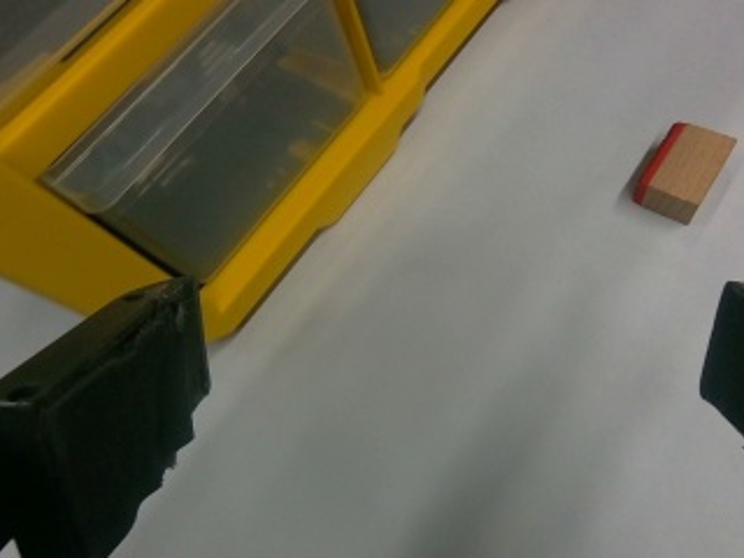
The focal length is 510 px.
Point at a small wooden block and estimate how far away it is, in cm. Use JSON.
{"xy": [680, 177], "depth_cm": 19.5}
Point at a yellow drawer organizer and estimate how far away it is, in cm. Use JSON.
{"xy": [15, 229], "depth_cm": 12.4}
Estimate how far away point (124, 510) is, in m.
0.065
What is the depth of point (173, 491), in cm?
20.1
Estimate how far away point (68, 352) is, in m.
0.064
